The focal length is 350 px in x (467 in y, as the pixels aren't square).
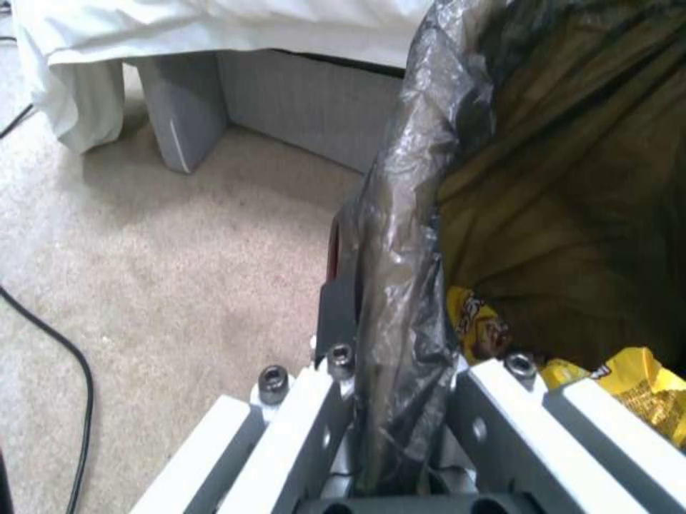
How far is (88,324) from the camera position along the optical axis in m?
0.463

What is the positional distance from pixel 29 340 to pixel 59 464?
14.4 centimetres

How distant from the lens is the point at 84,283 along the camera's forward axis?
0.495 metres

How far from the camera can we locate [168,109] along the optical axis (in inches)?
22.57

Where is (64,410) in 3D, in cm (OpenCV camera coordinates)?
(-32.6, 13.3, 40.6)

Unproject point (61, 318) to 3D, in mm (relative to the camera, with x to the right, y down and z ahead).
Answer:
(-376, 59, 464)

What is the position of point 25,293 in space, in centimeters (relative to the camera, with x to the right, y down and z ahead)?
(-43.7, 3.4, 47.7)

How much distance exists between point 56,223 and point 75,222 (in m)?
0.026

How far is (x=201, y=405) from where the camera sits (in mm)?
427

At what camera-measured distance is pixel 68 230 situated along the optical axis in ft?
1.776

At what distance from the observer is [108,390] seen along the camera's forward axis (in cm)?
42.3

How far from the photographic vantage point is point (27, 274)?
49.3 centimetres

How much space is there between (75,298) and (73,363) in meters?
0.082

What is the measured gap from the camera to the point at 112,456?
0.387 m

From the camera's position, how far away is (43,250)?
51.7cm

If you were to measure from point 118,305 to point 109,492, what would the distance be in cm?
18.9
